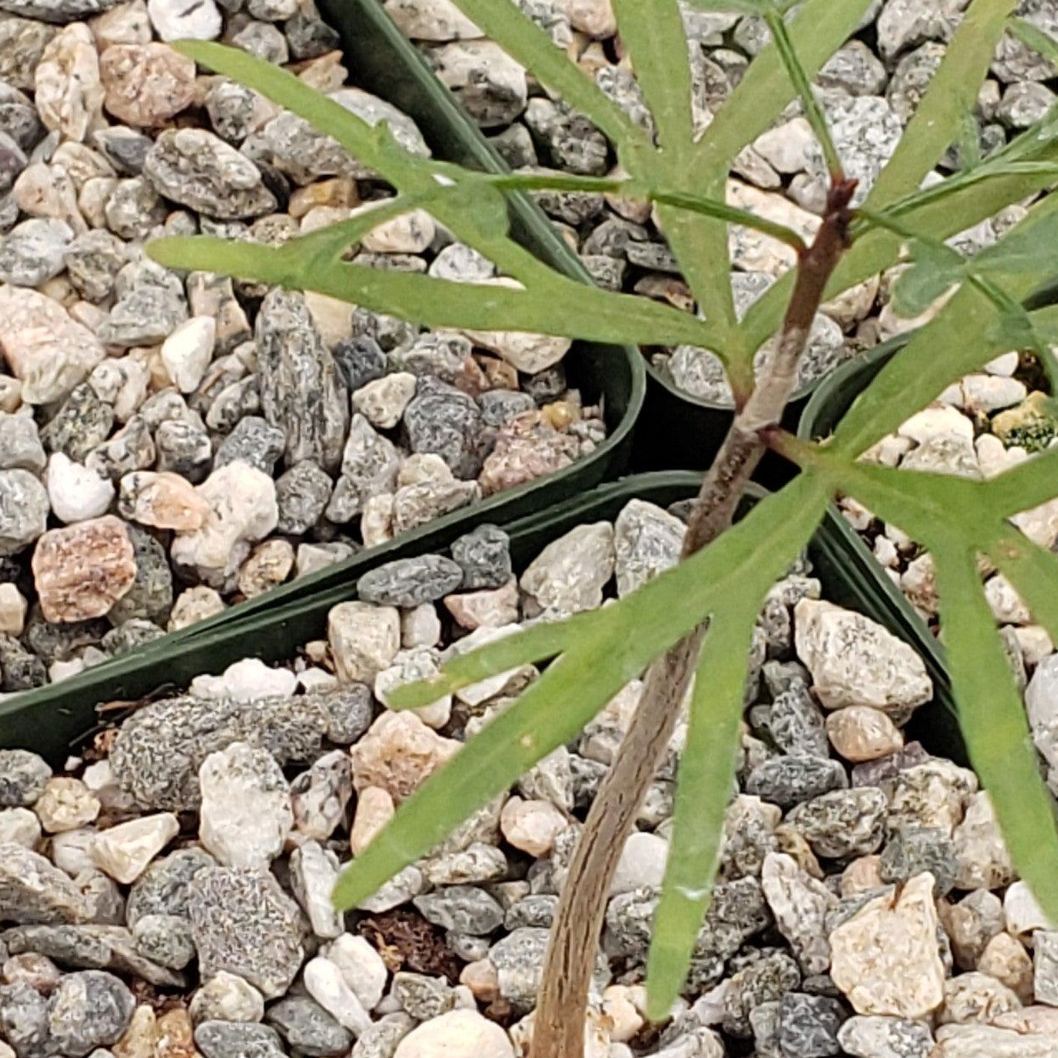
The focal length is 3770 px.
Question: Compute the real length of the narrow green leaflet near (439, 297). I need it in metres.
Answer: 0.045 metres

